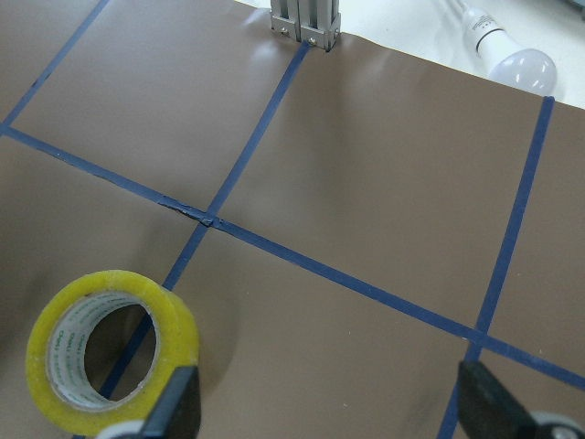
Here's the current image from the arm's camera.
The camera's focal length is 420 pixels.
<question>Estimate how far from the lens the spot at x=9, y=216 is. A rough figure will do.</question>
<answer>15 inches.</answer>
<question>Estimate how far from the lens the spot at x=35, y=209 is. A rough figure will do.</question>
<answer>15 inches.</answer>
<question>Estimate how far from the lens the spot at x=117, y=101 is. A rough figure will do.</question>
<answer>17 inches.</answer>
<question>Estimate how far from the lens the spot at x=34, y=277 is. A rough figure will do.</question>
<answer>15 inches.</answer>
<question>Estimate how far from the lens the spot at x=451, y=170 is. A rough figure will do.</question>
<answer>15 inches.</answer>
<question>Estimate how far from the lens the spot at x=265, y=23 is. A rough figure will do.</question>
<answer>18 inches.</answer>
